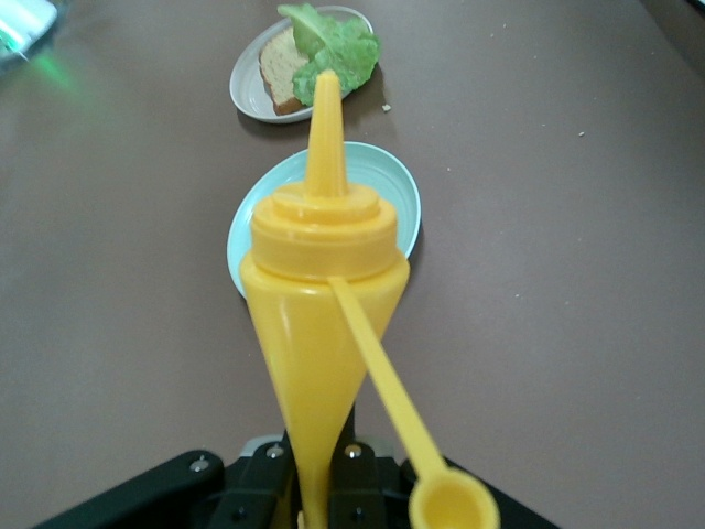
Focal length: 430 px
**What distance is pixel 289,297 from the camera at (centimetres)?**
10.2 centimetres

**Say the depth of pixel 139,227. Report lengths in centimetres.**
52.6 centimetres

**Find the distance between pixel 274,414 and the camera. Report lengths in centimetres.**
36.2 centimetres

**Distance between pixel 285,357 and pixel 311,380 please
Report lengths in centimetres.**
0.9 centimetres

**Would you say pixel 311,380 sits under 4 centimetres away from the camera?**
no

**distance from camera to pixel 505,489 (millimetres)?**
287 millimetres

